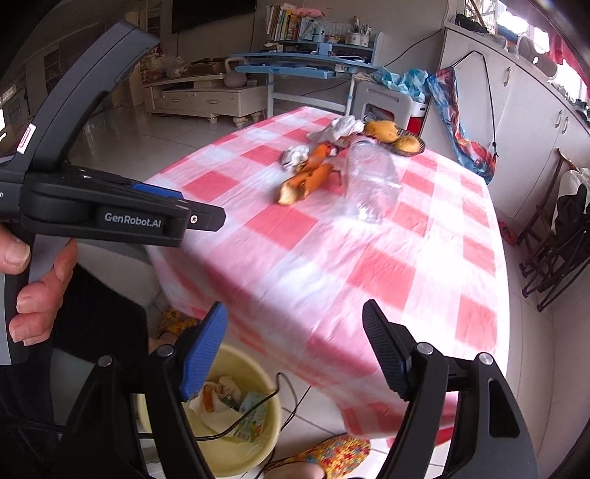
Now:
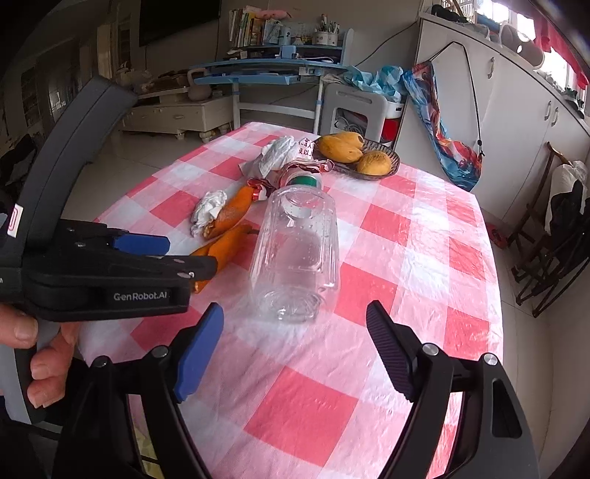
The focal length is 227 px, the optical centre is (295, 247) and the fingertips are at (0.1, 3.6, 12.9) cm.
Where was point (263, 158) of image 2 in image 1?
[334, 127]
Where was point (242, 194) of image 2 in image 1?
[320, 149]
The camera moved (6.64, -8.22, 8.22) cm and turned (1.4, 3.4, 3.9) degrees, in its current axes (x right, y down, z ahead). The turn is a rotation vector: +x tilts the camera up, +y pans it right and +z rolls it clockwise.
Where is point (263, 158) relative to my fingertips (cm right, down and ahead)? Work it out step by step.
Match in image 1: (334, 127)
Lens distortion: too large to triangulate
Depth by eye ≈ 24.4 cm
Right of the camera ≈ -3.6 cm
Down from the camera ≈ -10.2 cm
From the fingertips = (right, down, depth) - fingertips = (-3.6, -10.2, 24.4) - (0.1, 3.6, 12.9) = (-3.7, -13.8, 11.5) cm
Between the fingers? no
